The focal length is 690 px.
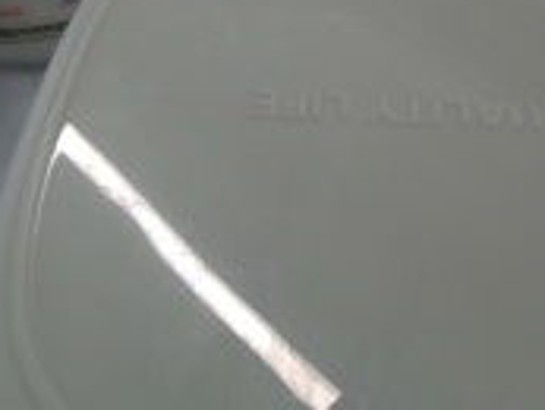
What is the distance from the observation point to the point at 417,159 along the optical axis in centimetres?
7.5

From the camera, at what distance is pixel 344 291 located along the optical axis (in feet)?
0.22

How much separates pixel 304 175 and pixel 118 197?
20 millimetres

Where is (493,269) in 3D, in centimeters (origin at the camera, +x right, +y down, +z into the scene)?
(2.2, 0.6, 6.7)

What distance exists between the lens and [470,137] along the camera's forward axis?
75 mm

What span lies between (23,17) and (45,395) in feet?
0.84

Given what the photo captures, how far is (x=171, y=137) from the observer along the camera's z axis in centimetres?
7.9

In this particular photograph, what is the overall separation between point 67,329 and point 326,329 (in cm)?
2.5

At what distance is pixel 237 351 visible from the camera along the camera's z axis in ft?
0.21

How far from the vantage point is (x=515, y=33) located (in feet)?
0.27

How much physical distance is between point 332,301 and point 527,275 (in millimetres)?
20

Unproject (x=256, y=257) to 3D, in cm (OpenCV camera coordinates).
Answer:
(-0.1, 0.5, 7.0)

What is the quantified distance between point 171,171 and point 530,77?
4.3 centimetres

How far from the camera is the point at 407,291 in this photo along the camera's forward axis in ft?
0.22

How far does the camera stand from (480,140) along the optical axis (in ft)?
0.25

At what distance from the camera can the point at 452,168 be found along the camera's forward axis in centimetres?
7.4

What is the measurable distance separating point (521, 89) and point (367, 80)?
0.060 feet

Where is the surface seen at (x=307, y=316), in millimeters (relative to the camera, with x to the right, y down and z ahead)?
(4, 11, 67)
